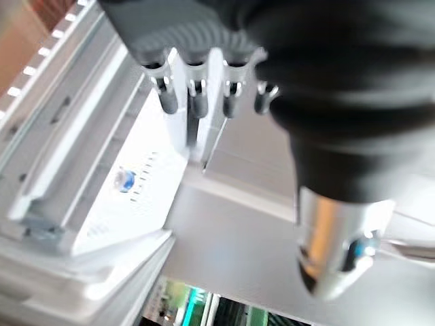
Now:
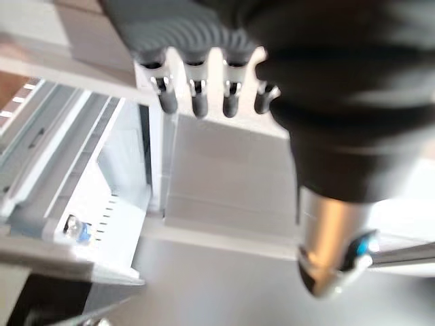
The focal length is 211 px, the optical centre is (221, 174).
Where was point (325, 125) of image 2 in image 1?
on the gripper
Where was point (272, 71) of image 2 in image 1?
on the gripper
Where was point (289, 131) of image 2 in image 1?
on the gripper
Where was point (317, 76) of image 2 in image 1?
on the gripper
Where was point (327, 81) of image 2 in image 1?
on the gripper
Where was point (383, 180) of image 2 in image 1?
on the gripper
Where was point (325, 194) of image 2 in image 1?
on the gripper
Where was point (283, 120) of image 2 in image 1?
on the gripper
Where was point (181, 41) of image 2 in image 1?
on the gripper
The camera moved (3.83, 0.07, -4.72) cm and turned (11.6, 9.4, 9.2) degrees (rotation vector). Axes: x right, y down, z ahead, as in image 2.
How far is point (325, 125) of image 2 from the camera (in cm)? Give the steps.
Match in image 1: it moves with the camera, so can't triangulate
Depth ≈ 5.5 cm
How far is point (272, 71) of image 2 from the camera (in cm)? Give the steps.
Match in image 1: it moves with the camera, so can't triangulate
Depth ≈ 5.8 cm
